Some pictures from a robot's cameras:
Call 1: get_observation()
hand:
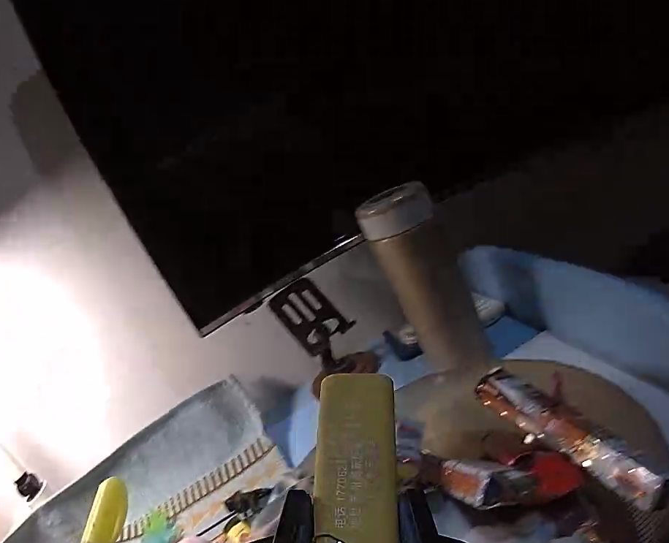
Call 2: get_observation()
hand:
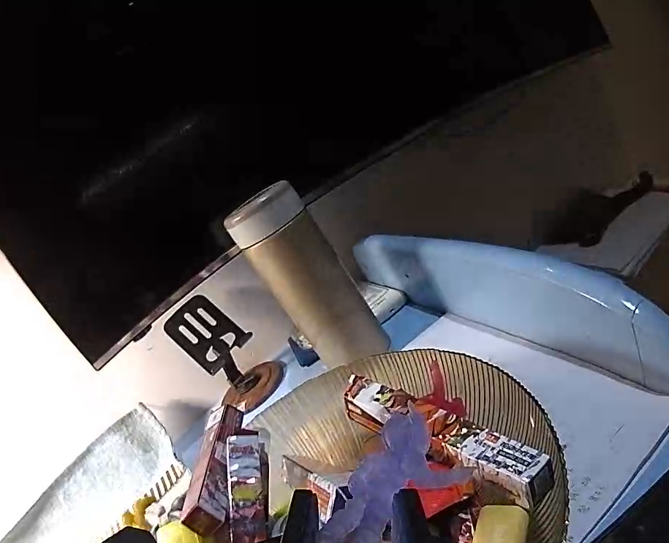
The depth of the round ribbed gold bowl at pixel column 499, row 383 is 0.23 m.
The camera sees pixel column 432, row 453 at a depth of 0.21 m.
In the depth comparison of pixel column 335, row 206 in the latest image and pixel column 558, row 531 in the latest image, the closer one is pixel column 558, row 531 in the latest image.
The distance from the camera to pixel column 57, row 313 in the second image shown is 0.39 m.
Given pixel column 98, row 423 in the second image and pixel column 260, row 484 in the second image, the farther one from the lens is pixel column 98, row 423 in the second image.
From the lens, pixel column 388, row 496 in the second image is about 0.12 m away.
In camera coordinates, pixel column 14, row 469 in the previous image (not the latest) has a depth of 0.44 m.
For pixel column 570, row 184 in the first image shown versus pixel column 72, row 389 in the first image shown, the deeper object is pixel column 570, row 184 in the first image shown.
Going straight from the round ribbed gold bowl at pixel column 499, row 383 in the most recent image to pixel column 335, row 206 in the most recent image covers 0.42 m.
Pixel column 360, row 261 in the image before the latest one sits 0.60 m from the camera.
